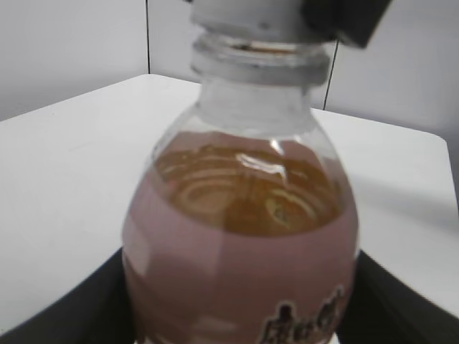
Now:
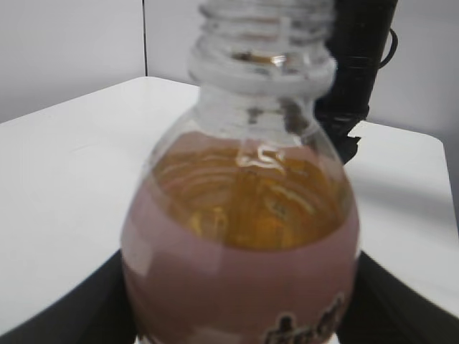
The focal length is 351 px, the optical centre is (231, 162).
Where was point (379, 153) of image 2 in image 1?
[381, 152]
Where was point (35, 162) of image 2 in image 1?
[37, 160]
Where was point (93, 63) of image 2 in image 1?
[95, 61]
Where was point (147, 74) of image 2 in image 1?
[150, 72]
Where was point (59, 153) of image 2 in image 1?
[60, 152]
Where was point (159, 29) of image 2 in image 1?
[161, 27]
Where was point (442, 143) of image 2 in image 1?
[445, 142]
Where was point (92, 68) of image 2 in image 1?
[95, 66]
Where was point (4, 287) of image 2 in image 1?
[5, 285]
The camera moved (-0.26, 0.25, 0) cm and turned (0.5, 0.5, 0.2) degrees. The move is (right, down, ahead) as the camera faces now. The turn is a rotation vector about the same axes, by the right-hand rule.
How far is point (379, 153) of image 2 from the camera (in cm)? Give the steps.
In image 1: (381, 152)
Lens distortion: small
Without the rotation = (381, 152) rotated by (-0.5, -0.5, -0.2) degrees = (377, 155)
Parallax in x = 377 - 379 = -2 px, too small to triangulate
Depth by eye ≈ 47.5 cm
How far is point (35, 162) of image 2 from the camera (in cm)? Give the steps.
In image 1: (37, 160)
Lens distortion: small
Without the rotation = (37, 160) rotated by (-0.5, -0.5, -0.2) degrees = (33, 164)
Parallax in x = 33 - 35 = -2 px, too small to triangulate
Depth by eye ≈ 37.3 cm
